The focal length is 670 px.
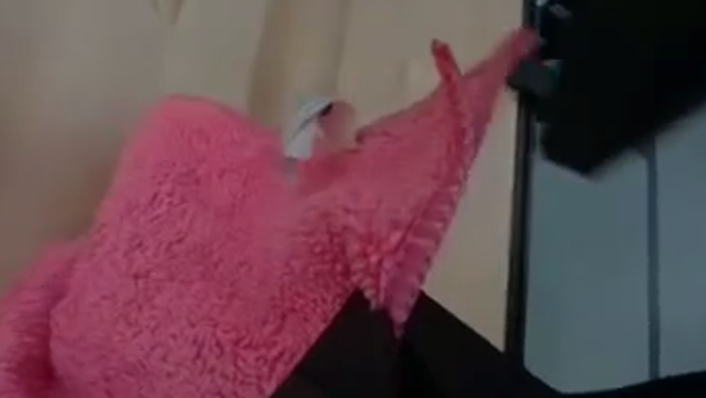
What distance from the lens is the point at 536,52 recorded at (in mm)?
471

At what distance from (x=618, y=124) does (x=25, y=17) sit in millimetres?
212

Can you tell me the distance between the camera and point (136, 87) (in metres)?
0.271

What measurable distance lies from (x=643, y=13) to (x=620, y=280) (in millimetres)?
2112

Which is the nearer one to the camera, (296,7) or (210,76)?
(210,76)

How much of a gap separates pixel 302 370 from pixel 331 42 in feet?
0.962

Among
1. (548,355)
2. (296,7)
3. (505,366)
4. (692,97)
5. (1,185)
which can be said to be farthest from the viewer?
(548,355)

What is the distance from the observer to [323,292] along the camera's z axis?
12.7 centimetres

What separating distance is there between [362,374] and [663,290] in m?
2.414

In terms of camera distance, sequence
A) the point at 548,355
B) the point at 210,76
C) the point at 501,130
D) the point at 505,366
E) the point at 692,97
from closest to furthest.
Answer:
the point at 505,366 < the point at 692,97 < the point at 210,76 < the point at 501,130 < the point at 548,355

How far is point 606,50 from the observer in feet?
0.467

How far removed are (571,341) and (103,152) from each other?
1794 millimetres

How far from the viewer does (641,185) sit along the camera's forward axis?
7.448ft

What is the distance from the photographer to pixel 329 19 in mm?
351

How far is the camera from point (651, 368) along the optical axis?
211.7 cm

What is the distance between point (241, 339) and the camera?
0.136 metres

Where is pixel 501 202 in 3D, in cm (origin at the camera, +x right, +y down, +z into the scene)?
(9.4, 0.2, 42.5)

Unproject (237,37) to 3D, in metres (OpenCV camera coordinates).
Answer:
(-0.054, -0.075, 0.309)

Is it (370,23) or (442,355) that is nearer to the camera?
(442,355)

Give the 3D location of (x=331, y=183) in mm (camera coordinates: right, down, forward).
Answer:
(-5, -3, 138)

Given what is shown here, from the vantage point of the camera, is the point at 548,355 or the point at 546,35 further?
the point at 548,355

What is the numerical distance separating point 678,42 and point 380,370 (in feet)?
0.332

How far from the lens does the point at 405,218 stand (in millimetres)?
117
